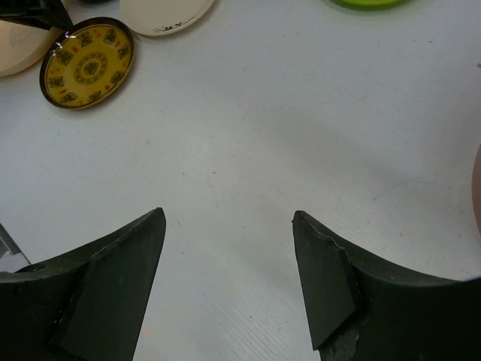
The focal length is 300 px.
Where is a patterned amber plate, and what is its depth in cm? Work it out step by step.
Position in the image: (87, 63)
Endpoints: (49, 101), (125, 25)
Span in pixels = √((125 - 49)² + (101 - 25)²) = 107 px
Real span ≈ 15.2 cm
Distance from the camera = focal length × real span / span in pixels = 300 × 15.2 / 107 = 42.6 cm
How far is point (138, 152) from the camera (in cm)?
36.4
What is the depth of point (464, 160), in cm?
27.7
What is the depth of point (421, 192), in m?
0.278
